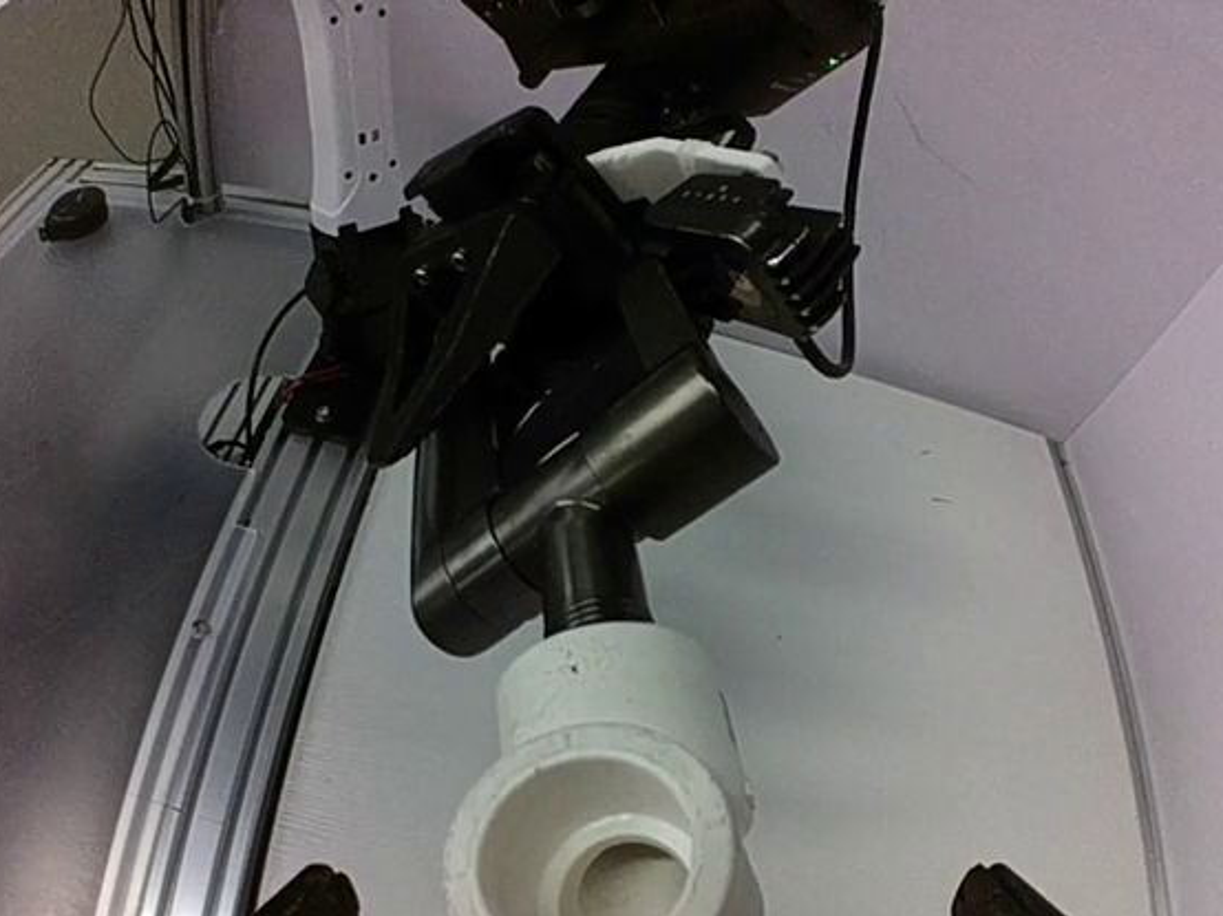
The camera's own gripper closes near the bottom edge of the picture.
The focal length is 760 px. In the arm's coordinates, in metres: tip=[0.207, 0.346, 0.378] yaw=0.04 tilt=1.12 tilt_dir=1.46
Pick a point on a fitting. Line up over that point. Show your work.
Fitting: at (605, 828)
Spot straight below the gripper: (693, 911)
Gap right in the image ≈ -0.014 m
Gap up in the image ≈ 0.010 m
Image right, in the arm's axes = (cos(yaw), sin(yaw)) = (cos(0.04), sin(0.04)) = (0.999, 0.040)
Image up, in the arm's axes = (-sin(yaw), cos(yaw)) = (-0.040, 0.999)
Move = gap right × image right + gap up × image up = -0.014 × (0.999, 0.040) + 0.010 × (-0.040, 0.999) = (-0.014, 0.009) m
Target = tip + move = (0.207, 0.346) + (-0.014, 0.009) = (0.193, 0.355) m
Length of the move = √((-0.014)² + 0.009²) = 0.017 m
Lined up before the move (within 0.02 m)? 0.017 < 0.02, so yes
